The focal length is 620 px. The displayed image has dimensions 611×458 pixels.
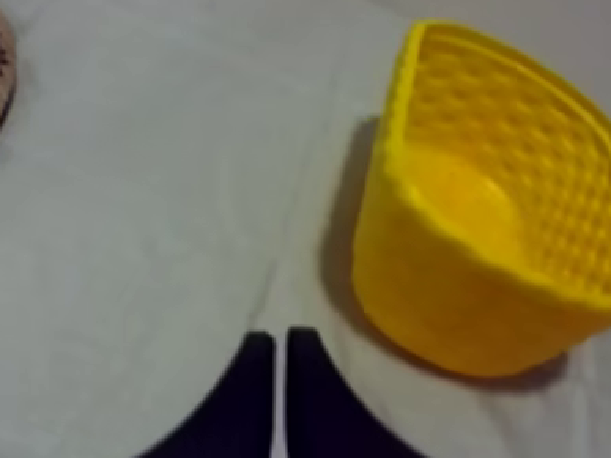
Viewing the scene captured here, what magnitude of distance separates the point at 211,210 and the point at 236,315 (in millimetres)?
75

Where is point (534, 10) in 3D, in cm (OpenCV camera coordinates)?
(24.2, -23.0, 58.4)

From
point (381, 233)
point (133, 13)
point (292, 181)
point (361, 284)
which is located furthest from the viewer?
point (133, 13)

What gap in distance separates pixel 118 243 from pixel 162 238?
0.027 meters

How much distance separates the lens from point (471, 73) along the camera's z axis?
421mm

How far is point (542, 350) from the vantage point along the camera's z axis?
0.320m

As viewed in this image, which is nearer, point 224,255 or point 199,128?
point 224,255

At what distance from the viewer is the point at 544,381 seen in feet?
1.215

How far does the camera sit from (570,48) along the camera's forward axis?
1.975 ft

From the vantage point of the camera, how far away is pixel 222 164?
0.404 meters

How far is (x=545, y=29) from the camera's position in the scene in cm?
59.5

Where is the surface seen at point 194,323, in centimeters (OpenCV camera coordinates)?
(-6.0, 5.1, 32.4)

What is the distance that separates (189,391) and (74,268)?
0.094 meters

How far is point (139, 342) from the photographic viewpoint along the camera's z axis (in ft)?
1.005

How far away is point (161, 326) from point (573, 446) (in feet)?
0.861

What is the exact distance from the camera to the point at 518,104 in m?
0.432

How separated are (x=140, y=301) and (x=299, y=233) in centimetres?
11.3

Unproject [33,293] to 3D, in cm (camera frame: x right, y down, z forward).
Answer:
(-14.5, 3.5, 30.3)

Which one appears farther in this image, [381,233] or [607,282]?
[607,282]

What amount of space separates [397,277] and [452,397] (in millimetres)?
89

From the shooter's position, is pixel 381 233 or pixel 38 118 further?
pixel 38 118

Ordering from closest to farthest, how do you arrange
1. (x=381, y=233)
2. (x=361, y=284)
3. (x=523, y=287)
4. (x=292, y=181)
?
(x=523, y=287) → (x=381, y=233) → (x=361, y=284) → (x=292, y=181)

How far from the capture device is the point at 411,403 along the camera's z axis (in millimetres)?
332
